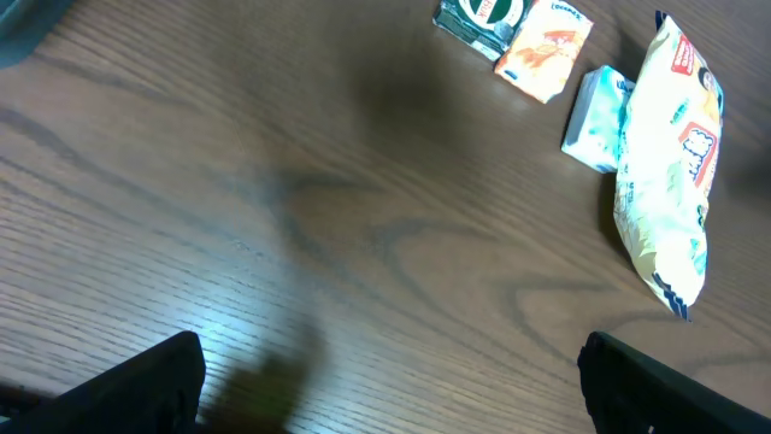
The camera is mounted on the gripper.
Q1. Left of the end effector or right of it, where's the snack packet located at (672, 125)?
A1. Right.

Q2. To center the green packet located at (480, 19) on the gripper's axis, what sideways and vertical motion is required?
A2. 69 mm right, 77 mm up.

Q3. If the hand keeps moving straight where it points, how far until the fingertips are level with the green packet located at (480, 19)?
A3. Around 255 mm.

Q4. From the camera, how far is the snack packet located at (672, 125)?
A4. Around 305 mm.

